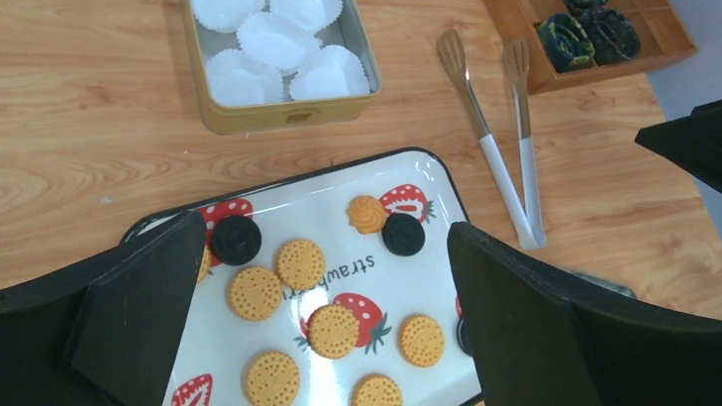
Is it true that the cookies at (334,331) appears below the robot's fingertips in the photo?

Yes.

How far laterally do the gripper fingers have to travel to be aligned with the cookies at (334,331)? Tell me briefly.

0.7 centimetres to the right, approximately.

